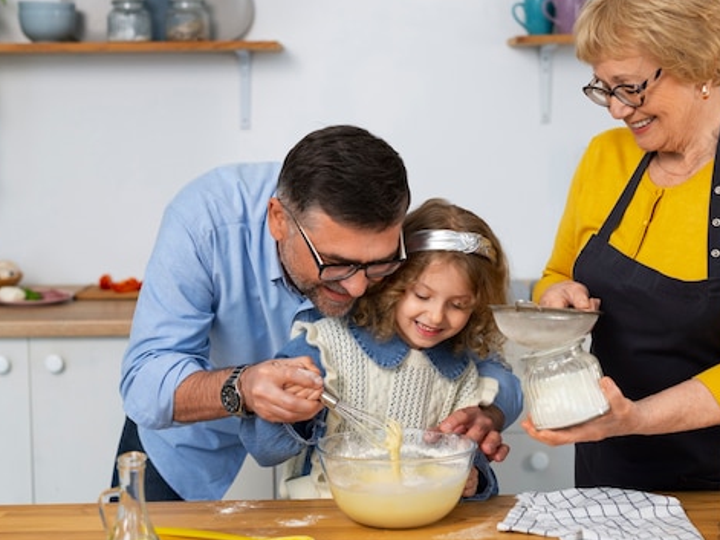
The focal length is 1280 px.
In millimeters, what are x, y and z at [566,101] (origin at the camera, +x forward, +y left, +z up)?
(4095, -663, 541)

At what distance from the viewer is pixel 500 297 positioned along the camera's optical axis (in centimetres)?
237

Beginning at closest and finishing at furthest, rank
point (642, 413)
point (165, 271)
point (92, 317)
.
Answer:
point (642, 413) < point (165, 271) < point (92, 317)

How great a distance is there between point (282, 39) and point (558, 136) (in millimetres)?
939

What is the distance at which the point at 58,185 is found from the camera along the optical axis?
4129 millimetres

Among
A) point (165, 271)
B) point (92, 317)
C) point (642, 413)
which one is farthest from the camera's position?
point (92, 317)

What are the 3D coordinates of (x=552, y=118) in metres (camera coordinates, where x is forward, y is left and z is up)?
(4.11, -0.62, 0.49)

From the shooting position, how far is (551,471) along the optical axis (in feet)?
12.0

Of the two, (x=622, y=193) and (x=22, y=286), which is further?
(x=22, y=286)

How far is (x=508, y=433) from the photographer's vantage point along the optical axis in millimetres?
3634

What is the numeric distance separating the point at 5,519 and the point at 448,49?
2.47m

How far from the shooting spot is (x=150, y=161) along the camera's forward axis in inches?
162

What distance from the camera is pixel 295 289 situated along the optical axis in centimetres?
234

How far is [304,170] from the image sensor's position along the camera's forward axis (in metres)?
2.10

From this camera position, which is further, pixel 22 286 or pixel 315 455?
pixel 22 286

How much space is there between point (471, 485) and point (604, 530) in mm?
282

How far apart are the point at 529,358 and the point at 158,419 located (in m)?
0.67

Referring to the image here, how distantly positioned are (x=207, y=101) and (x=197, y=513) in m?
2.29

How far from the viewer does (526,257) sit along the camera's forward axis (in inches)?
164

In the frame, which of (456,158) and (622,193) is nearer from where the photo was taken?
(622,193)

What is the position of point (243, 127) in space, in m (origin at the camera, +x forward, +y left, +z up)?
(4.10, 0.37, 0.45)

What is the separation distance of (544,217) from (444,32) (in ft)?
2.23

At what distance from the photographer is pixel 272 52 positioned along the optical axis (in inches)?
160
